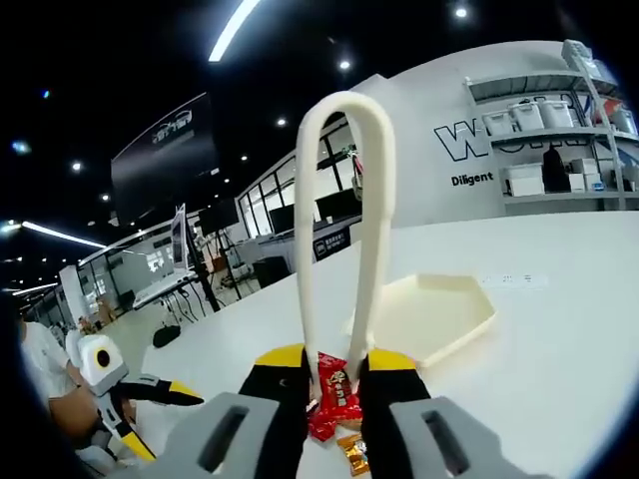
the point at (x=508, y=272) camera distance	29.7 centimetres
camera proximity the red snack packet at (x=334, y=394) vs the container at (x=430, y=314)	The red snack packet
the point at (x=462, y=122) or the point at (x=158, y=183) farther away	The point at (x=462, y=122)
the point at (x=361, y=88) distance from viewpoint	224.0 centimetres
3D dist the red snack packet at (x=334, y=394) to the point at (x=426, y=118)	276.5 centimetres
